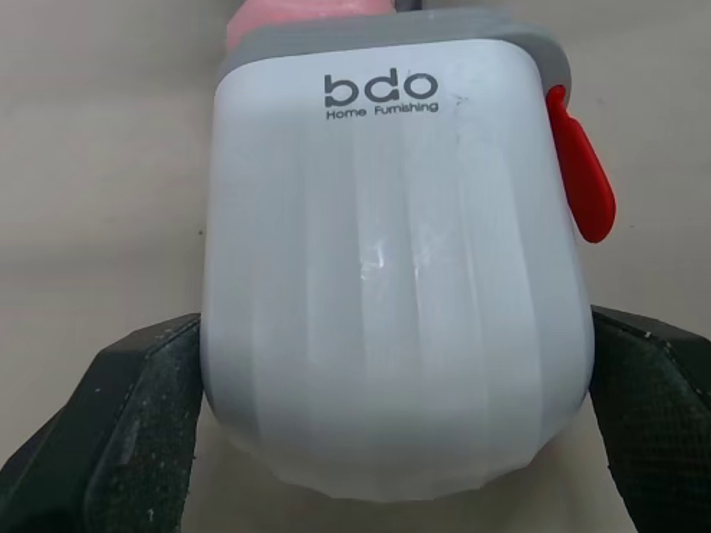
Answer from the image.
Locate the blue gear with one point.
no blue gear in this image
From where this photo was taken, how far away is point (344, 481)? Roughly is fine. Say it as you would aloud.
eight centimetres
Work out how far point (497, 322) is from the camera's viewpoint. Roughly is fine. Say it as you would aloud.
eight centimetres
Locate a red latch with one point.
(583, 178)
